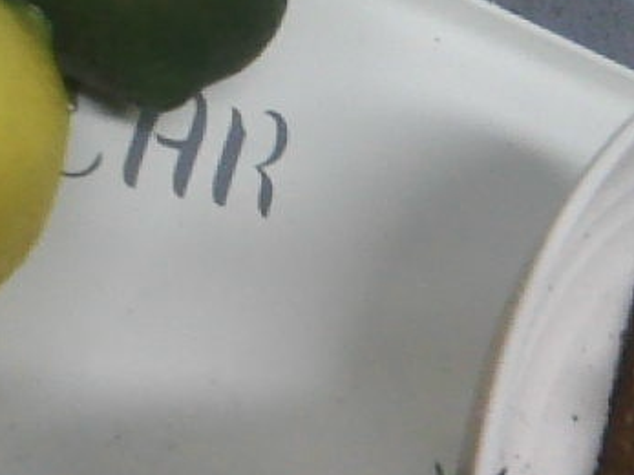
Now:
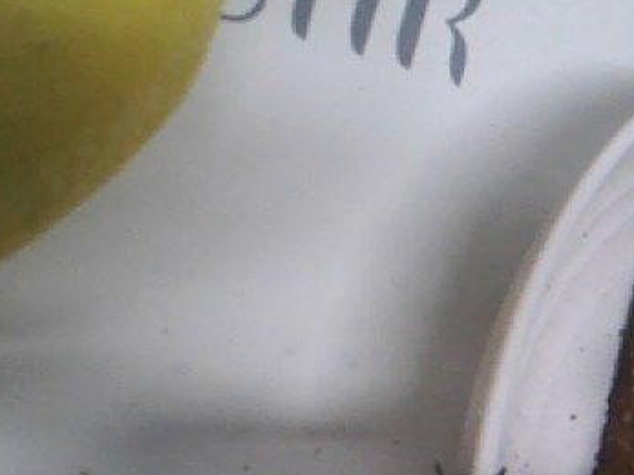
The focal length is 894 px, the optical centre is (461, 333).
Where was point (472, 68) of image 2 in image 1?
[278, 202]
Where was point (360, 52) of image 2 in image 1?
[182, 195]
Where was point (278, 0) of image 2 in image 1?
[112, 158]
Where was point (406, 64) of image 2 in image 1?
[221, 203]
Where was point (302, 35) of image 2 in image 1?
[132, 185]
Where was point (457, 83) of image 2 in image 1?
[265, 215]
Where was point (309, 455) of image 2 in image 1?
out of view
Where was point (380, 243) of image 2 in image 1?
[199, 346]
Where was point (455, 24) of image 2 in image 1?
[263, 169]
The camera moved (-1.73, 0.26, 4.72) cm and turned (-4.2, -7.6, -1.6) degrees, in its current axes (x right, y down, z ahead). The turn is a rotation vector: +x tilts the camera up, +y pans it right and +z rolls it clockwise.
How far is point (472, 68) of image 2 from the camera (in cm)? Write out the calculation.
In image 1: (278, 202)
Lens distortion: small
With the camera's turn undone = (278, 202) rotated by (4.2, 7.6, 1.6) degrees = (402, 134)
Shift in x = 402 − 472 = -70 px
Pixels from centre = 402 − 461 = -59 px
Depth = (focal length × move right − pixels from centre × move ahead) ÷ shift = (894 × (-1.73) − (-59) × 4.72) ÷ (-70) = (-1546.62 − (-278.48)) ÷ (-70) = -1268.14 ÷ (-70) = 18.1 cm
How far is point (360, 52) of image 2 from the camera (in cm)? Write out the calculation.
In image 1: (182, 195)
Lens distortion: small
With the camera's turn undone = (182, 195) rotated by (4.2, 7.6, 1.6) degrees = (309, 126)
Shift in y = 126 − 52 = 74 px
Pixels from centre = 126 − 333 = -207 px
Depth = (focal length × move down − pixels from centre × move ahead) ÷ shift = (894 × 0.26 − (-207) × 4.72) ÷ 74 = (232.44 − (-977.04)) ÷ 74 = 1209.48 ÷ 74 = 16.3 cm
